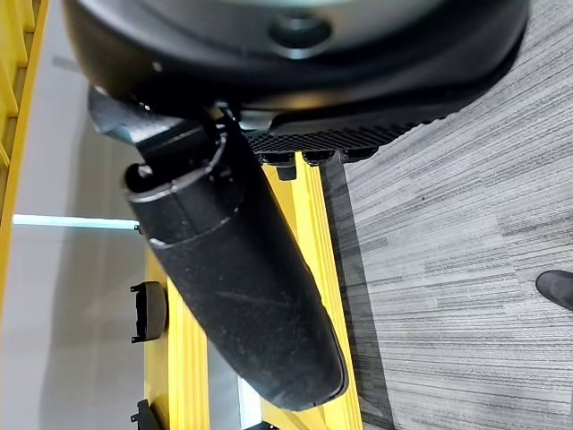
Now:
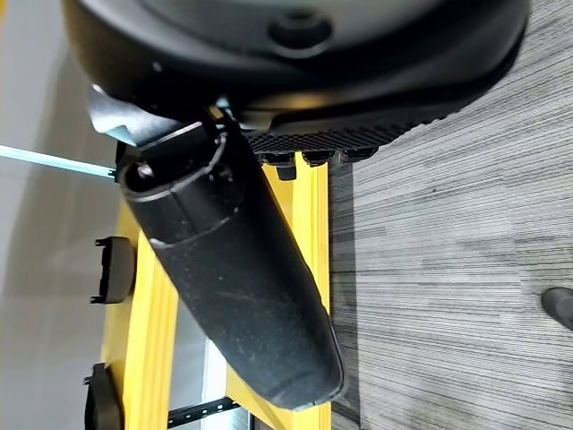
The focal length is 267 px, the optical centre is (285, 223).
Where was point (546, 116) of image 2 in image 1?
[508, 119]
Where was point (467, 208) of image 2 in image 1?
[455, 210]
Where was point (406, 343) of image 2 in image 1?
[424, 345]
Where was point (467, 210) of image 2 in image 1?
[456, 212]
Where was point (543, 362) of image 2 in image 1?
[550, 344]
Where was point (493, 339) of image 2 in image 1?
[502, 329]
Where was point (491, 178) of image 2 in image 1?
[471, 181]
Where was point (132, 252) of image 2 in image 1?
[163, 293]
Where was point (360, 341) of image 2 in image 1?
[382, 350]
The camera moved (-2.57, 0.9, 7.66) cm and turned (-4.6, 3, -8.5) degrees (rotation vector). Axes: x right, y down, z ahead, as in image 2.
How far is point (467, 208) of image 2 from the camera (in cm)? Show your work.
Same point in image 1: (455, 210)
Lens distortion: small
Corrected for the turn = (455, 210) rotated by (4.6, -3, 8.5) degrees = (438, 213)
Disparity in x = 438 - 467 = -29 px
Pixels from centre = 438 - 285 = 153 px
Depth = (focal length · move right - pixels from centre · move ahead) / disparity = (267 · (-2.57) - 153 · 7.66) / (-29) = (-686.19 - 1171.98) / (-29) = -1858.17 / (-29) = 64.1 cm
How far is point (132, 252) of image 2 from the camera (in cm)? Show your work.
Same point in image 1: (163, 293)
Lens distortion: small
Corrected for the turn = (163, 293) rotated by (4.6, -3, 8.5) degrees = (140, 252)
Disparity in x = 140 - 132 = 8 px, too small to triangulate
Estimated depth ≈ 53.0 cm
